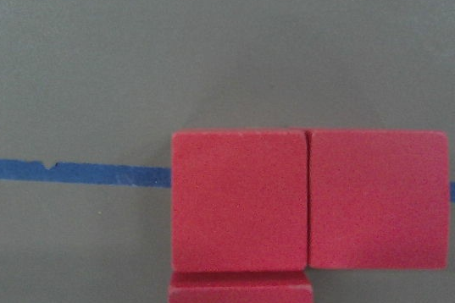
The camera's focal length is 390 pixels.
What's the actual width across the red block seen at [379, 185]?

5.2 cm

